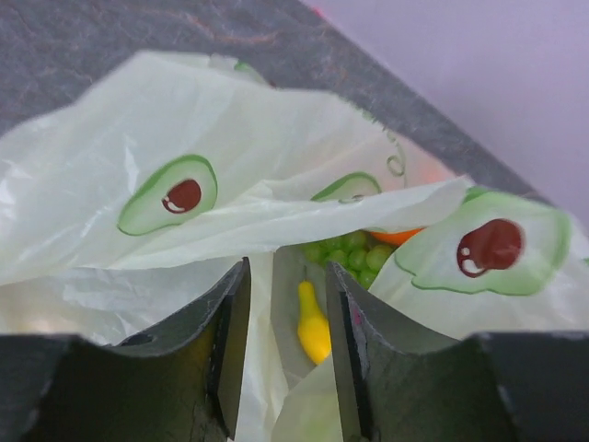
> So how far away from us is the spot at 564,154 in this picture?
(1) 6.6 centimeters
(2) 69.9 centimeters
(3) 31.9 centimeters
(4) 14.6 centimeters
(3) 31.9 centimeters
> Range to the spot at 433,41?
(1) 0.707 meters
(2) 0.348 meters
(2) 0.348 meters
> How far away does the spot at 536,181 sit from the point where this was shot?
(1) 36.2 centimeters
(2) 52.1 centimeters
(1) 36.2 centimeters
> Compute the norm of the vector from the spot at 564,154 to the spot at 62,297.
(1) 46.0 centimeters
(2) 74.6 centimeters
(1) 46.0 centimeters
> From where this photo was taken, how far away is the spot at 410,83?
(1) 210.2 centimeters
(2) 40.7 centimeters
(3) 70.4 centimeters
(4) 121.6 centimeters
(2) 40.7 centimeters
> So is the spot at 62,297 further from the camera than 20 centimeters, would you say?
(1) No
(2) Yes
(2) Yes
